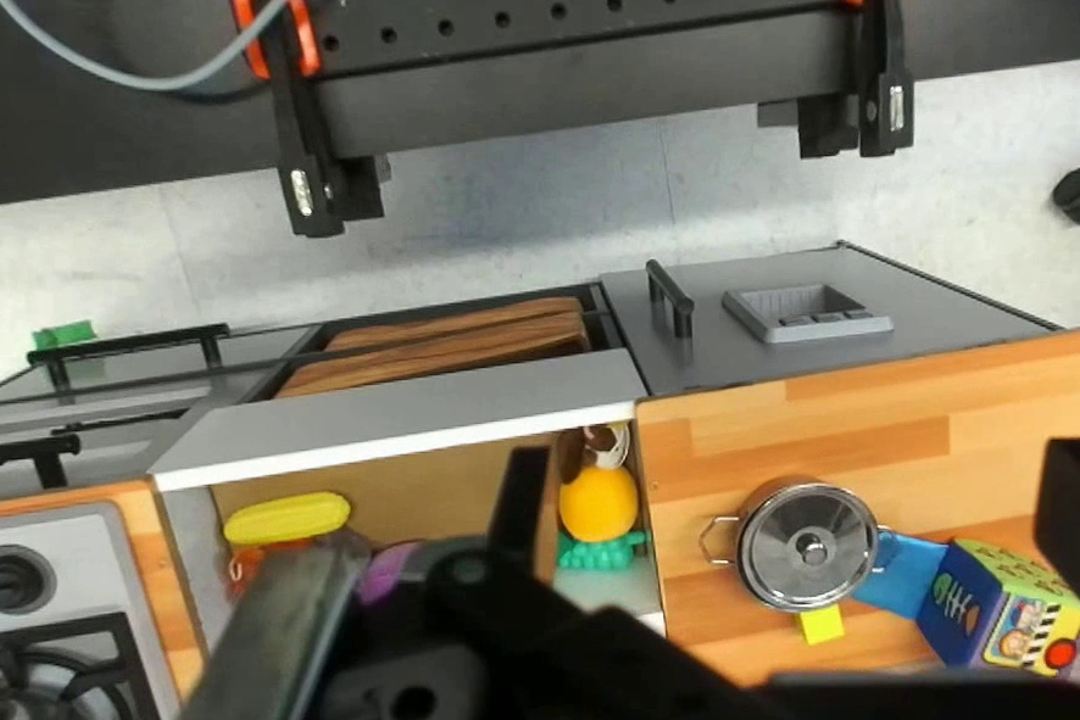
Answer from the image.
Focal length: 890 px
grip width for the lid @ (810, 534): 0.096 m
